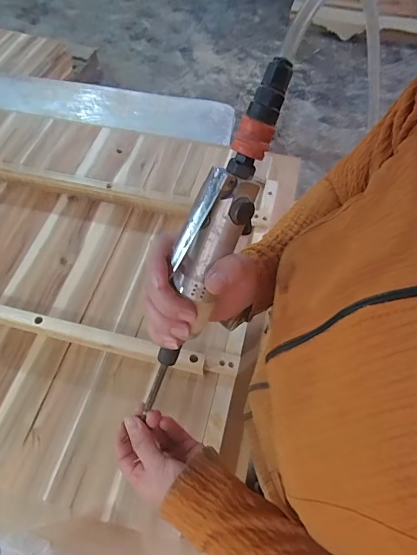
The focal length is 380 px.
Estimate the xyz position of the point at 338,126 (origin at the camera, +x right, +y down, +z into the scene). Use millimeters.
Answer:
(702, -820, 2072)

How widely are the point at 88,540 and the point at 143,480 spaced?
0.195 meters

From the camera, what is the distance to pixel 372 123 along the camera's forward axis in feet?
6.784

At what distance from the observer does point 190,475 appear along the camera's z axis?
0.345m

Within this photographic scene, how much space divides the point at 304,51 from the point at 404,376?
2666 mm

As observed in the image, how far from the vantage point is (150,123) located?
97.7 cm

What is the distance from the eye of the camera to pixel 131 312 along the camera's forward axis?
0.631 meters

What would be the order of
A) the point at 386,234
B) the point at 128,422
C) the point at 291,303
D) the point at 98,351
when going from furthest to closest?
the point at 98,351, the point at 128,422, the point at 291,303, the point at 386,234

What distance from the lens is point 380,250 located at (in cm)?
24.3

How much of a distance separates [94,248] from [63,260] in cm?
5.9

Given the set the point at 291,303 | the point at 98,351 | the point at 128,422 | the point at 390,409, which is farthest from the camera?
the point at 98,351

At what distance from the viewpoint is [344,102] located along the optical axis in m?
2.184

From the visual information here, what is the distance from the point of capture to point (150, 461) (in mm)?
356

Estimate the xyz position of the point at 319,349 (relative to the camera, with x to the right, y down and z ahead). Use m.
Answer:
(0.073, 0.047, 0.251)

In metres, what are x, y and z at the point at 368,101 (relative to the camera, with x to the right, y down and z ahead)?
(0.862, -0.952, 2.067)

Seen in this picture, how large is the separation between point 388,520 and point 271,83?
0.259 metres

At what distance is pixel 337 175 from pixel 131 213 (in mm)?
440

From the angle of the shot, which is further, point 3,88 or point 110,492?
point 3,88

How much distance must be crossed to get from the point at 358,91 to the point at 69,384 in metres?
2.333

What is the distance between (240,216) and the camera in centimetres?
27.2

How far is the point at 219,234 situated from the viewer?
0.279 meters

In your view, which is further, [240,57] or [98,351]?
[240,57]

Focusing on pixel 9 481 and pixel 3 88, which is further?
pixel 3 88
